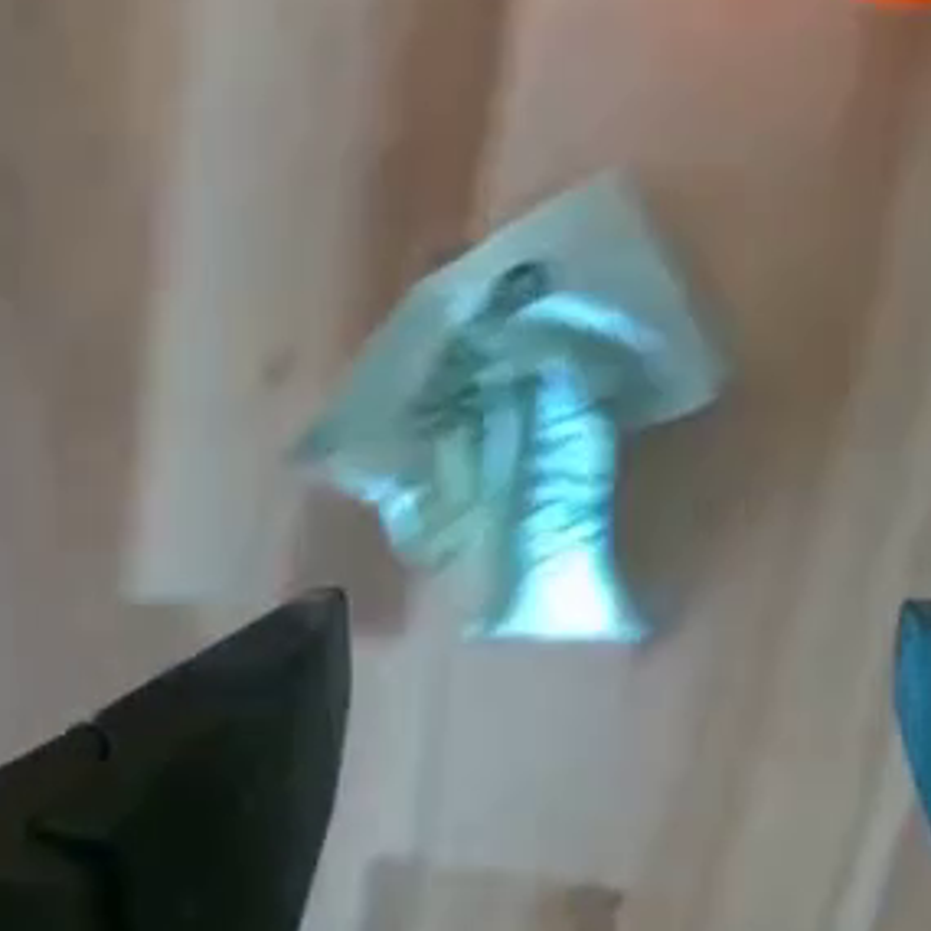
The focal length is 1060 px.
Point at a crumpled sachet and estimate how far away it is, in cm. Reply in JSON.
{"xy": [511, 432], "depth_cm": 15.9}
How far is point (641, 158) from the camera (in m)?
0.151
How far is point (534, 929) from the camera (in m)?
0.184
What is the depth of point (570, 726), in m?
0.174
